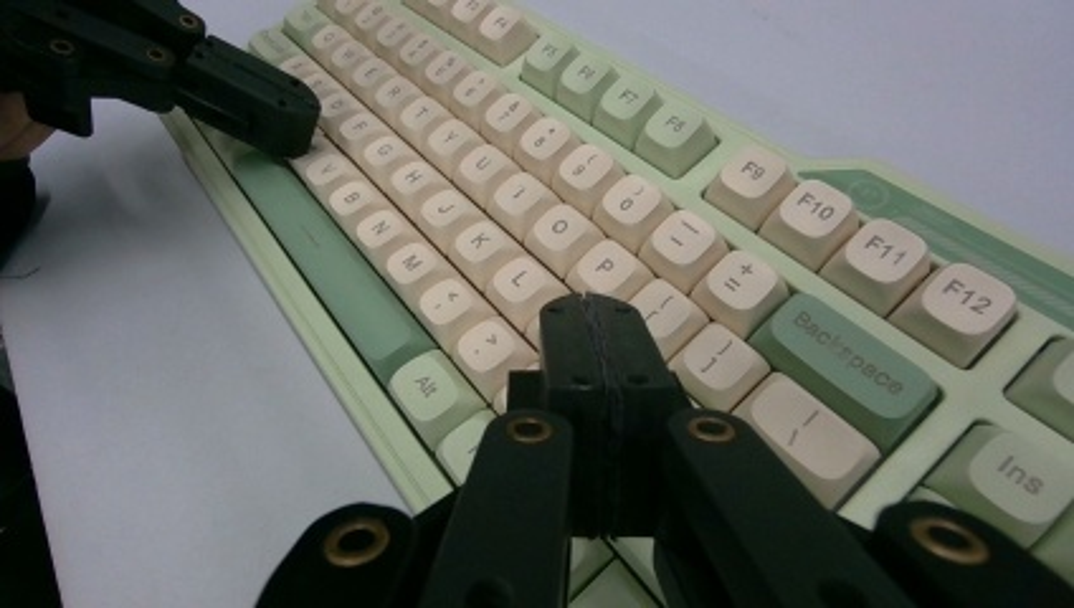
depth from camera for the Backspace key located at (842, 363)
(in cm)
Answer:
It's 11.7 centimetres away.
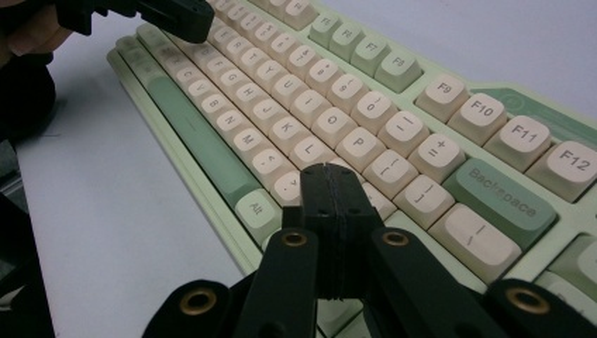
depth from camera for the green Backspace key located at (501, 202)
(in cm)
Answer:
It's 11.1 centimetres away.
